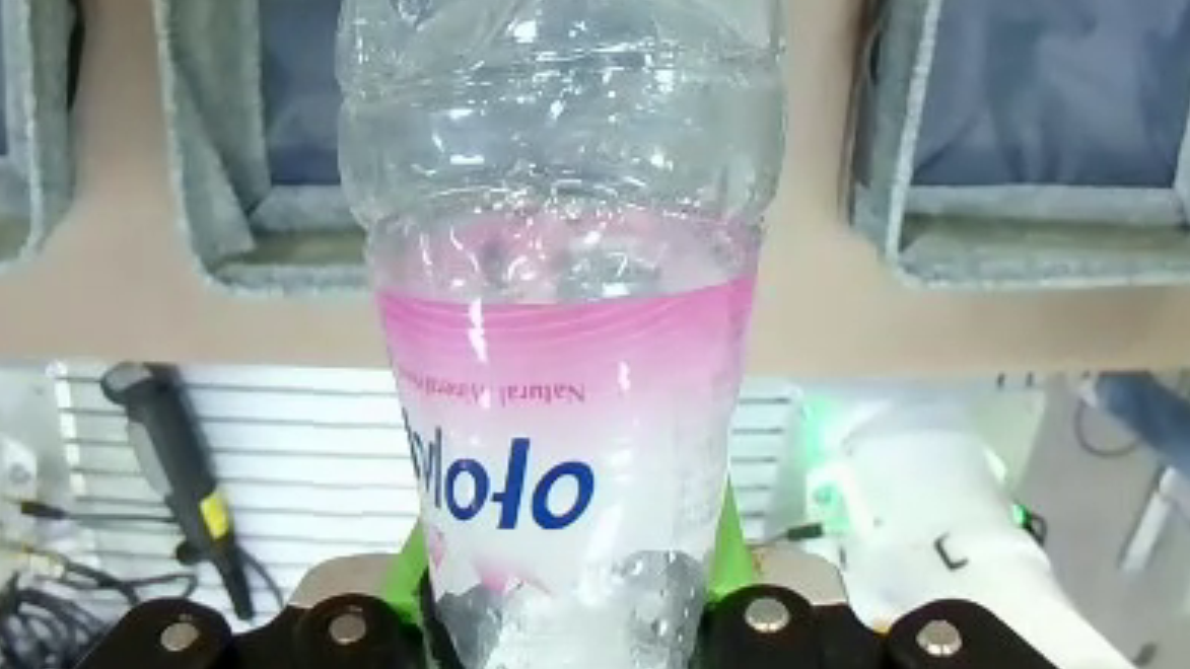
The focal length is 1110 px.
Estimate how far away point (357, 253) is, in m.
0.576
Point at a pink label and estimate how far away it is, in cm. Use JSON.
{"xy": [564, 424], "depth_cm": 10.1}
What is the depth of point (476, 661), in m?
0.111
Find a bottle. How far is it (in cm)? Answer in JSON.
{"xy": [558, 59], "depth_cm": 9.9}
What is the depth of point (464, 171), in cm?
10.0
